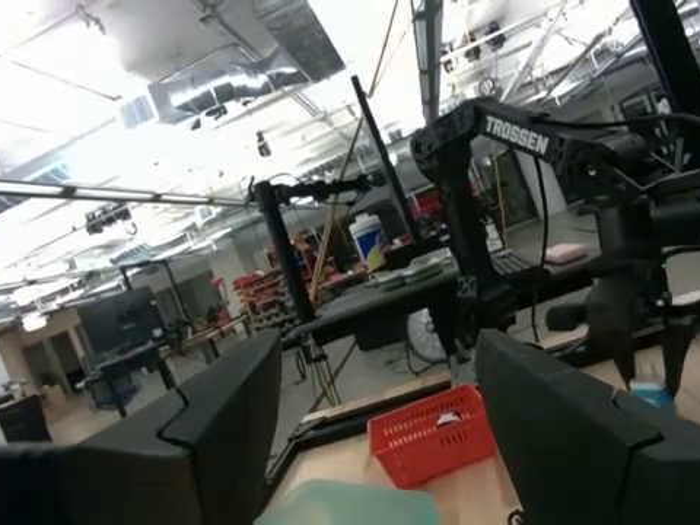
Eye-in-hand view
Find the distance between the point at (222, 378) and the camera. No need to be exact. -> 77 mm
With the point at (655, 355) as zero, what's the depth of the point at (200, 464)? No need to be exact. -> -576 mm
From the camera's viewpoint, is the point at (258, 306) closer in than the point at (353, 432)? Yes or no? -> no
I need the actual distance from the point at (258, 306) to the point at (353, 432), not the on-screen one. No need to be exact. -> 3678 mm
